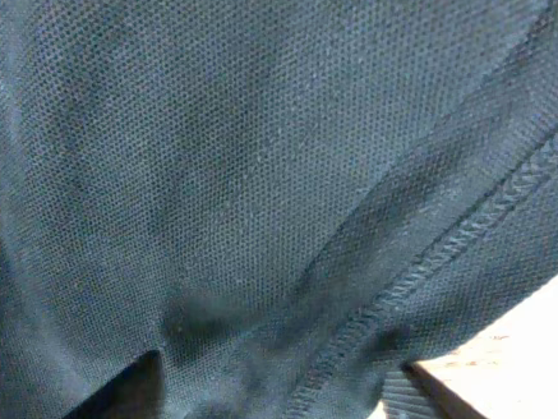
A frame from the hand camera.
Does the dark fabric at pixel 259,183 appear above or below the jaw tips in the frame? Above.
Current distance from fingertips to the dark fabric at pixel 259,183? 4.6 cm.
